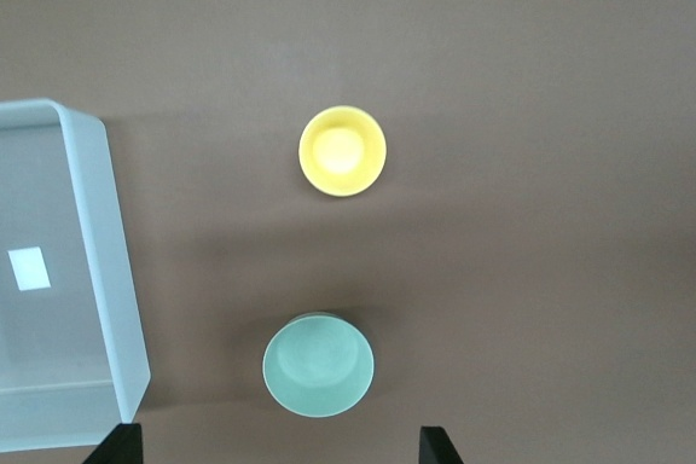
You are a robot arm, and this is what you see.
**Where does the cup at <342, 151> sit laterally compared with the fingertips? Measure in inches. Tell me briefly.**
My estimate is 1.6 in right.

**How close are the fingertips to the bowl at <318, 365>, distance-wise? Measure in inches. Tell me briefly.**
Around 15.6 in, I'd say.

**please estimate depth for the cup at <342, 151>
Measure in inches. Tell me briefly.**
The cup at <342, 151> sits about 18.7 in away.

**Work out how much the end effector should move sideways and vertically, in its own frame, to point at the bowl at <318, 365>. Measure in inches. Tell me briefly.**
Go 0.6 in right and 4.0 in down.

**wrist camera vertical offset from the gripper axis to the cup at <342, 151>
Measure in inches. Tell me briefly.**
5.5 in up relative to the gripper axis.

